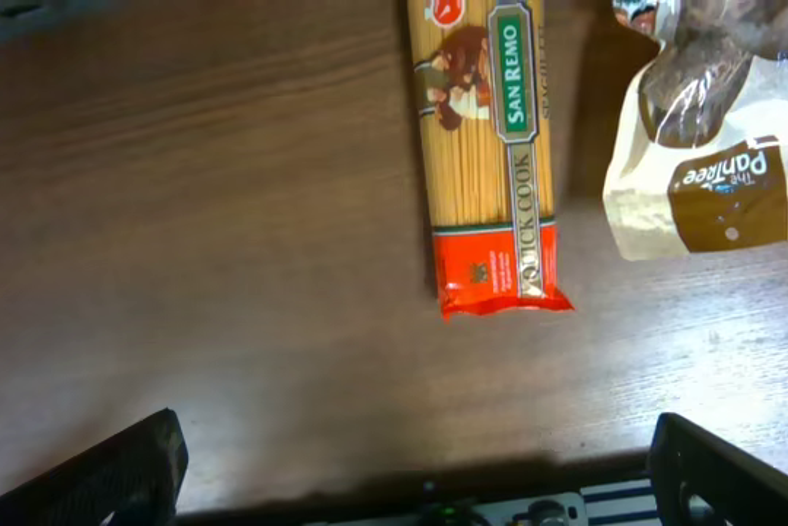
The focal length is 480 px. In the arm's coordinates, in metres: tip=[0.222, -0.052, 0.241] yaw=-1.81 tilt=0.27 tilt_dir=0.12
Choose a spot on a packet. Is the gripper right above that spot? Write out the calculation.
Packet: pixel (730, 177)
Spot straight below the gripper: (454, 258)
Error right in the picture ≈ 0.170 m
Error up in the picture ≈ 0.053 m
Picture right, in the arm's axes = (cos(yaw), sin(yaw)) = (cos(-1.81), sin(-1.81)) = (-0.237, -0.972)
Picture up, in the arm's axes = (-sin(yaw), cos(yaw)) = (0.972, -0.237)
Move = error right · picture right + error up · picture up = 0.170 · (-0.237, -0.972) + 0.053 · (0.972, -0.237) = (0.011, -0.178) m
Target = tip + move = (0.222, -0.052) + (0.011, -0.178) = (0.233, -0.230) m
Distance to move = √(0.011² + (-0.178)²) = 0.178 m
Lined up (within 0.02 m)? 0.178 ≥ 0.02, so no
